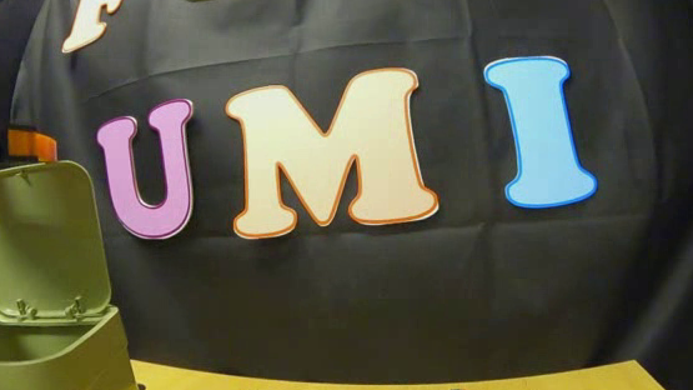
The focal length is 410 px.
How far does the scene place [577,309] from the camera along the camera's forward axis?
1.920ft

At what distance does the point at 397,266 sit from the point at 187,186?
0.440m

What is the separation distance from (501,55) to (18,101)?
1.349 meters

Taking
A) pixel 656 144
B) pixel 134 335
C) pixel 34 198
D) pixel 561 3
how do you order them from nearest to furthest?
1. pixel 34 198
2. pixel 656 144
3. pixel 561 3
4. pixel 134 335

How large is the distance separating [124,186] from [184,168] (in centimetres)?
17.4

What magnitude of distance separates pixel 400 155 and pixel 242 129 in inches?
11.95

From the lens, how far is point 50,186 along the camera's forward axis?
384mm

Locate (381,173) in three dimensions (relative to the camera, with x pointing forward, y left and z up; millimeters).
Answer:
(678, -60, 43)

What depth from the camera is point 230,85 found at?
29.70 inches

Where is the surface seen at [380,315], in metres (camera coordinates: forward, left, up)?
(0.660, -0.058, -0.235)

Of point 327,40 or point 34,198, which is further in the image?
point 327,40

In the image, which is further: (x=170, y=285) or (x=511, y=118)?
(x=170, y=285)

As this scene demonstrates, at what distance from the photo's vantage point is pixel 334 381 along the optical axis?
0.670m

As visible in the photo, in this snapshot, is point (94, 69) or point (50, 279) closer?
point (50, 279)

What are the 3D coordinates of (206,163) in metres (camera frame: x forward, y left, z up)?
(0.748, 0.273, 0.073)

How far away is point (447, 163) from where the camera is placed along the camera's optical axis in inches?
25.78

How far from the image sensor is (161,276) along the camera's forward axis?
752 mm

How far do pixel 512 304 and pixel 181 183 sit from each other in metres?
0.670

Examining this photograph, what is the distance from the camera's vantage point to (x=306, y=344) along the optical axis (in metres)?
0.684

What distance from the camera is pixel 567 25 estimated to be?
0.631 m

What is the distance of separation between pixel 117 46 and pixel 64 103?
0.759 ft

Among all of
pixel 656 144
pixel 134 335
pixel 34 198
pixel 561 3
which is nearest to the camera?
pixel 34 198

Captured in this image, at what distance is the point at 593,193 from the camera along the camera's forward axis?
1.942 ft
